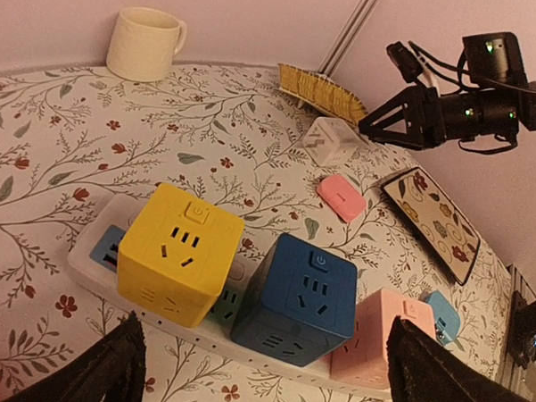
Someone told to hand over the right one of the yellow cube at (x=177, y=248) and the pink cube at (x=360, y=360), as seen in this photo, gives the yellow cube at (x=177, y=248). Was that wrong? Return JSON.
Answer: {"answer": "yes"}
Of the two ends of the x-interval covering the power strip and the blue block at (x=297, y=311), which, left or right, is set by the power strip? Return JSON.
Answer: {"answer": "left"}
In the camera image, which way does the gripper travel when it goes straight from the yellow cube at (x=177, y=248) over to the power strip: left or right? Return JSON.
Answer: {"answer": "left"}
